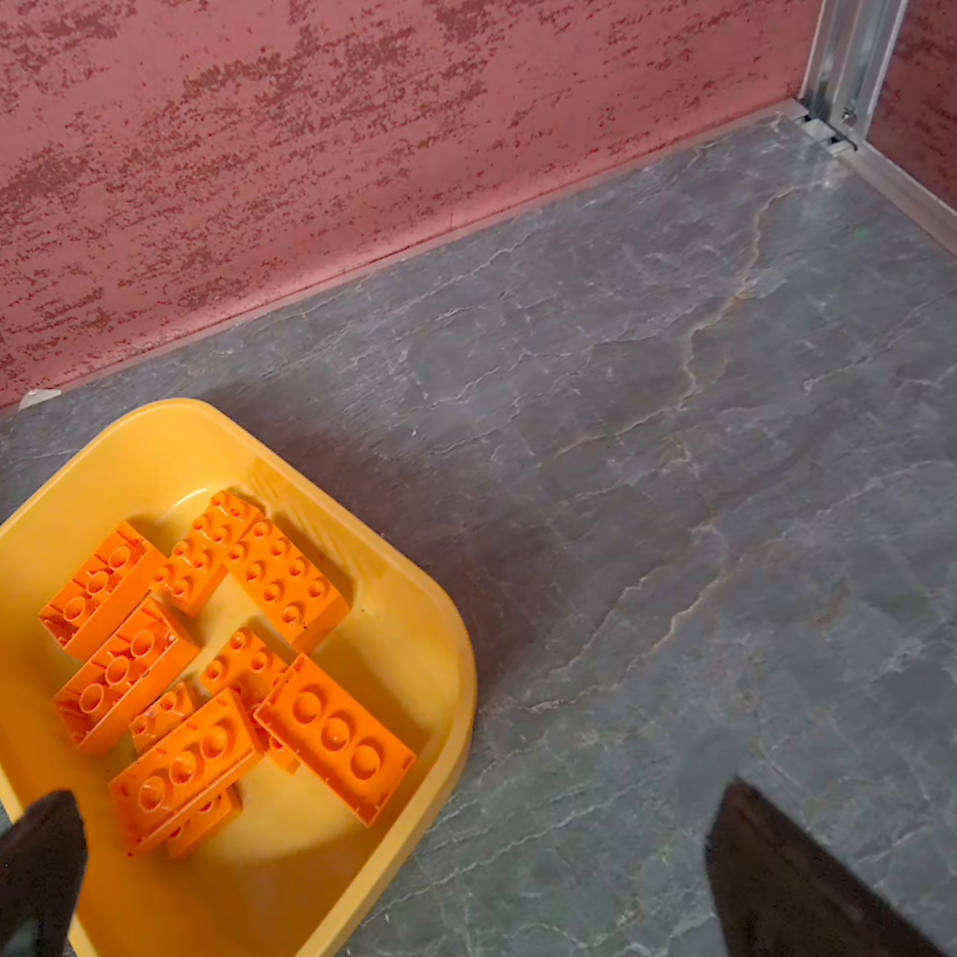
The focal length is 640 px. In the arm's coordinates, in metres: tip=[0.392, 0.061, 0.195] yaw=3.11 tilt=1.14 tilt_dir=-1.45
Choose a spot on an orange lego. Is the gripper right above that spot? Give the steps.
Orange lego: at (345, 747)
Going straight down, the gripper lands at: (538, 916)
Gap right in the picture ≈ -0.068 m
Gap up in the picture ≈ 0.055 m
Picture right, in the arm's axes = (cos(yaw), sin(yaw)) = (cos(3.11), sin(3.11)) = (-1.000, 0.032)
Picture up, in the arm's axes = (-sin(yaw), cos(yaw)) = (-0.032, -1.000)
Move = gap right × picture right + gap up × picture up = -0.068 × (-1.000, 0.032) + 0.055 × (-0.032, -1.000) = (0.066, -0.057) m
Goal = tip + move = (0.392, 0.061) + (0.066, -0.057) = (0.458, 0.004) m
Distance to move = √(0.066² + (-0.057)²) = 0.087 m
Lined up (within 0.02 m)? 0.087 ≥ 0.02, so no
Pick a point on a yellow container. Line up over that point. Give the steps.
Yellow container: at (200, 937)
Going straight down, the gripper lands at: (538, 916)
Gap right in the picture ≈ -0.128 m
Gap up in the picture ≈ -0.004 m
Picture right, in the arm's axes = (cos(yaw), sin(yaw)) = (cos(3.11), sin(3.11)) = (-1.000, 0.032)
Picture up, in the arm's axes = (-sin(yaw), cos(yaw)) = (-0.032, -1.000)
Move = gap right × picture right + gap up × picture up = -0.128 × (-1.000, 0.032) + (-0.004) × (-0.032, -1.000) = (0.128, 0.000) m
Goal = tip + move = (0.392, 0.061) + (0.128, 0.000) = (0.520, 0.061) m
Distance to move = √(0.128² + 0.000²) = 0.128 m
Already lined up (within 0.02 m)? 0.128 ≥ 0.02, so no
